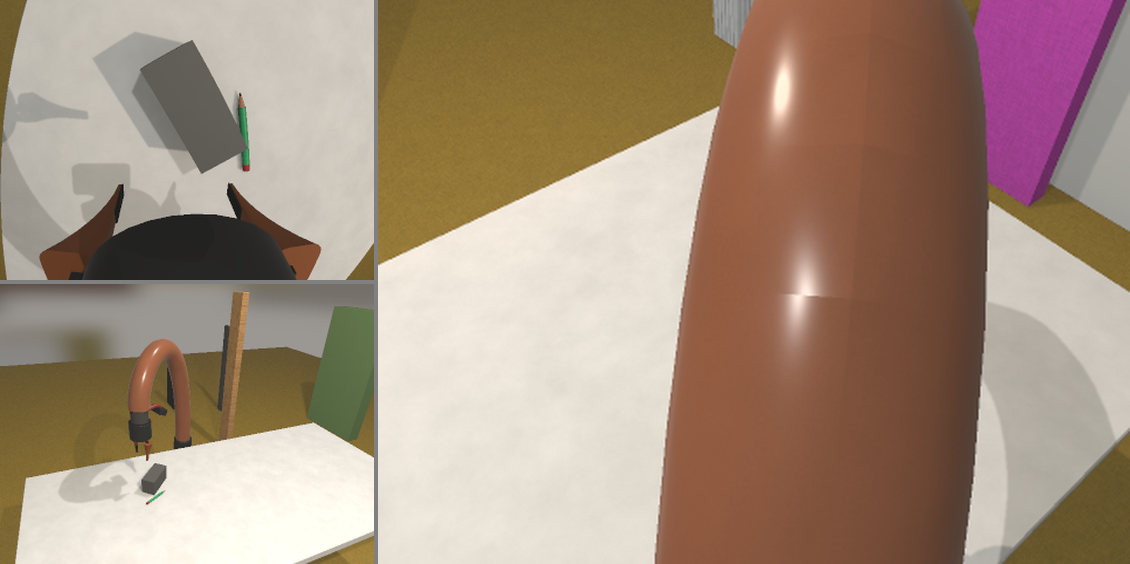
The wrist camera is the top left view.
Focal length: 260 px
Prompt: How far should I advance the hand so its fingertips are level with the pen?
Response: 0.129 meters.

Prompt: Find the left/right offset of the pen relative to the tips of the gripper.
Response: 0.089 meters right.

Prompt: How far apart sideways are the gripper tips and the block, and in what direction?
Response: 0.021 meters right.

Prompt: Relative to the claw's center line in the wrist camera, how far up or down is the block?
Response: 0.040 meters up.

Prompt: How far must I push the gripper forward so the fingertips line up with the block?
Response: 0.077 meters.

